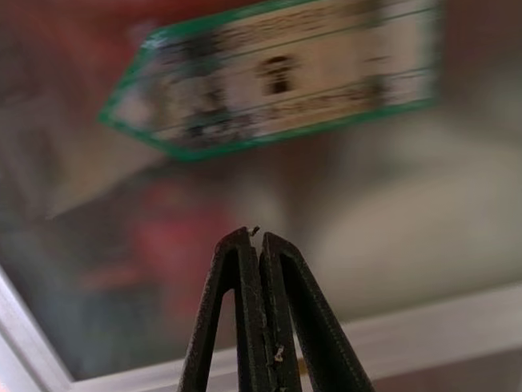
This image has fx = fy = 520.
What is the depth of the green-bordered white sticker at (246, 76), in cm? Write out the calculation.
True size: about 26.8 cm
Edges: (102, 111), (437, 31)
Apparent size = sqrt((437 - 102)^2 + (111 - 31)^2) = 344 px
Distance = focal length * true size / apparent size = 520 * 26.8 / 344 = 40.5 cm
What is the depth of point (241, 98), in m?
0.416
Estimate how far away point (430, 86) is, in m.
0.422
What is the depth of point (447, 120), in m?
0.444
